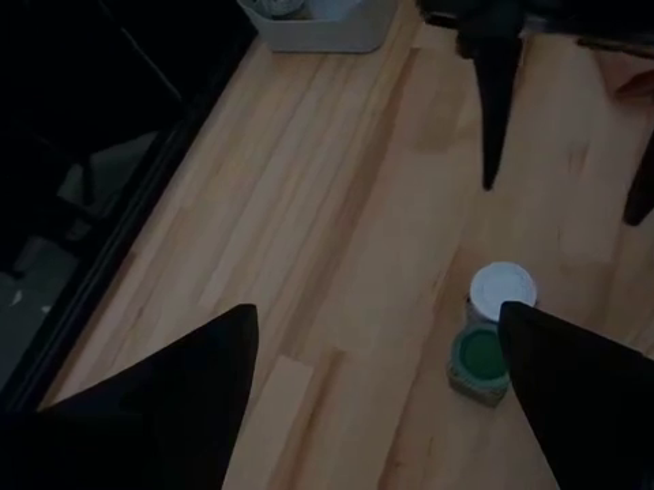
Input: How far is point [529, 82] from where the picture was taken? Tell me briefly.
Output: 19.7 in, roughly.
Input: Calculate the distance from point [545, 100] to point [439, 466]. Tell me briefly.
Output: Somewhere around 15.6 in.
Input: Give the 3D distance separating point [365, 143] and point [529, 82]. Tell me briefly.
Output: Approximately 7.9 in.
